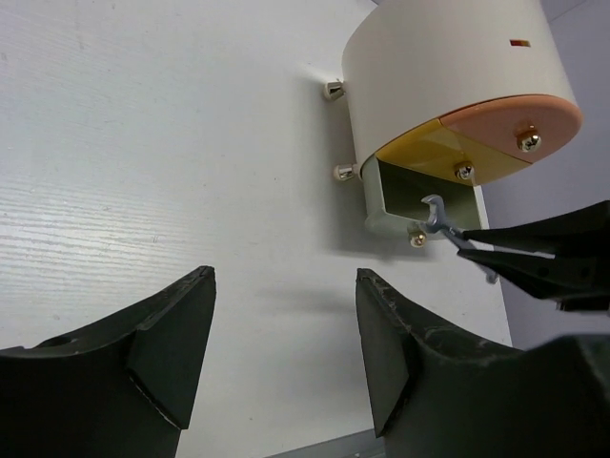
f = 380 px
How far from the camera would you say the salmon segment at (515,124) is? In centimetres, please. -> 36.8 centimetres
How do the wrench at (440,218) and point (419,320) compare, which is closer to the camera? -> point (419,320)
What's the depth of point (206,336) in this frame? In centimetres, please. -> 13.3 centimetres
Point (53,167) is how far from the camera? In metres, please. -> 0.306 metres
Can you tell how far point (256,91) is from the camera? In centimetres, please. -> 45.8 centimetres
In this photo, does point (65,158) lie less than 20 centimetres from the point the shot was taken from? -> no
